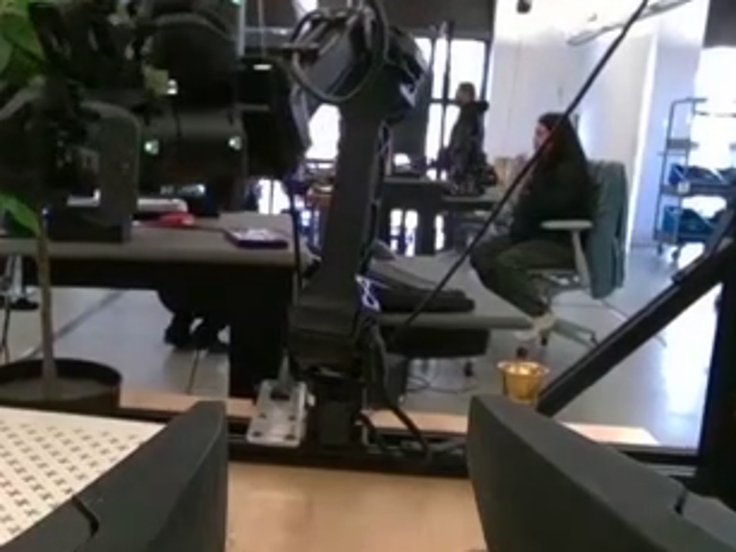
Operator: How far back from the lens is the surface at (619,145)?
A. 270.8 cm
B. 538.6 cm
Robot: B
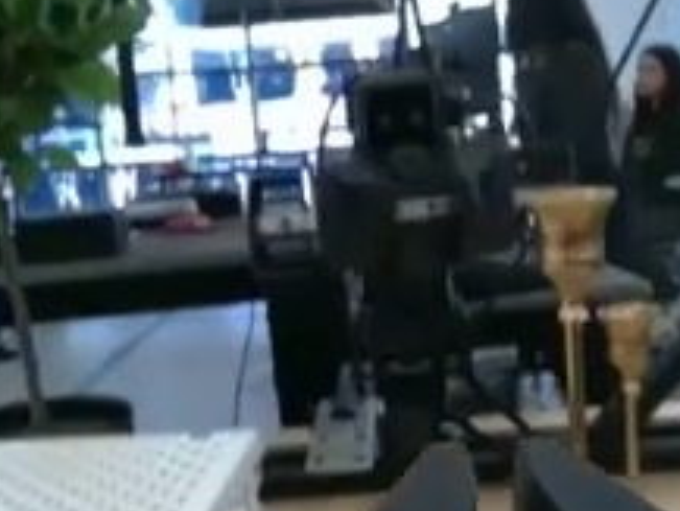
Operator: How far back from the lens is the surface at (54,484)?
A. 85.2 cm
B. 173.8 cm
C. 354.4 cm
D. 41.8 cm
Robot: D
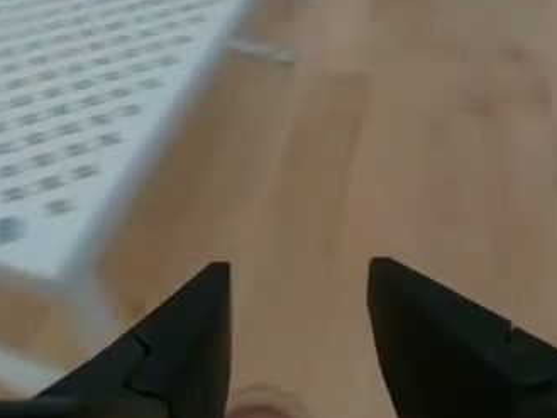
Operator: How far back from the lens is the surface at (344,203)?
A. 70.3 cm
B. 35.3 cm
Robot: B
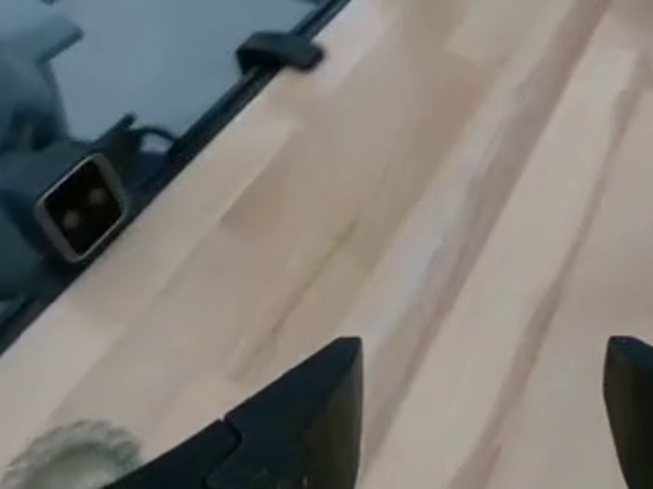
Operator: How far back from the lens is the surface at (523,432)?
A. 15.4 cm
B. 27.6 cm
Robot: B
